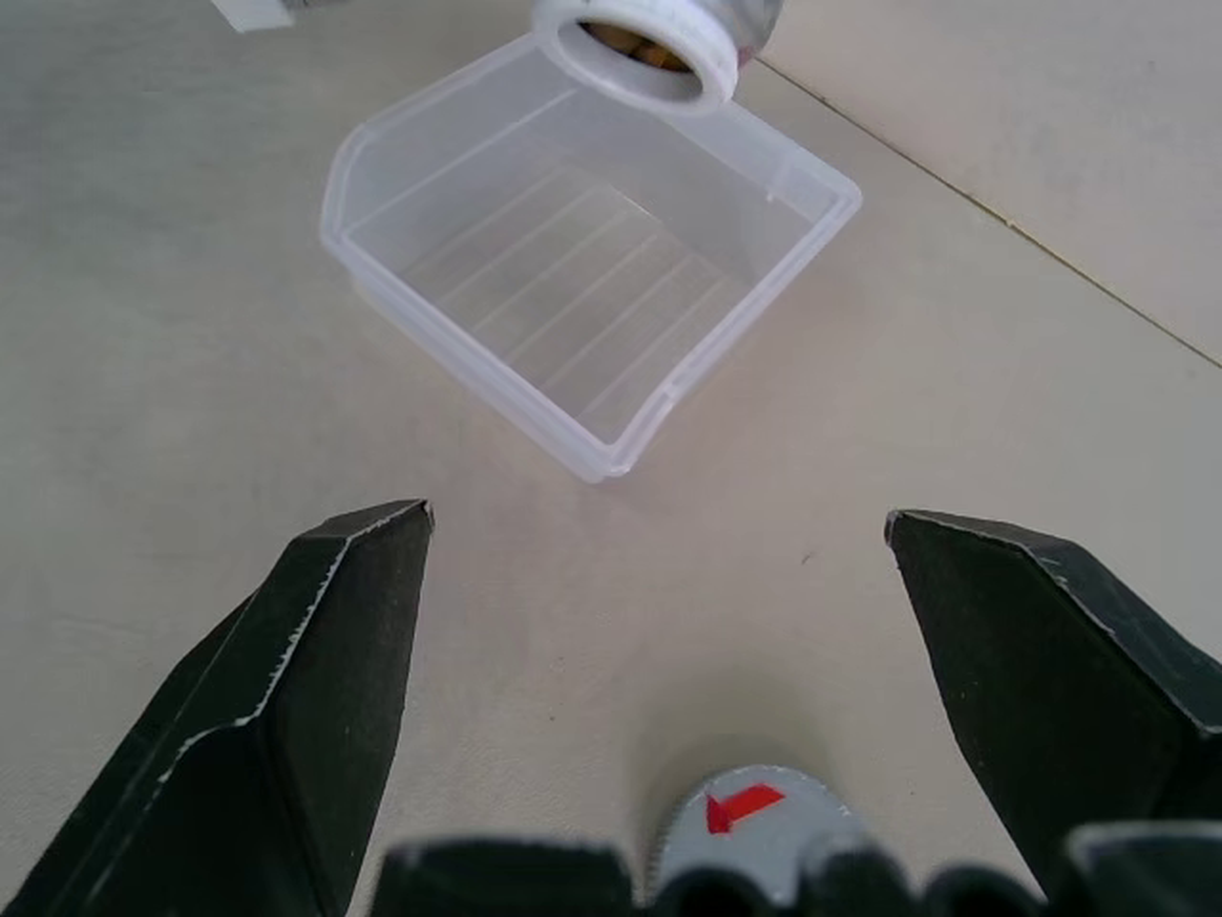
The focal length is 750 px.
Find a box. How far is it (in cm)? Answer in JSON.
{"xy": [592, 285], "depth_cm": 25.2}
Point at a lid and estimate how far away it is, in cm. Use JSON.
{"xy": [745, 826], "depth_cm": 16.9}
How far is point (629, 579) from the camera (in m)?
0.206
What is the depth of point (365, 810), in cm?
7.6
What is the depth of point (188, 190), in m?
0.236
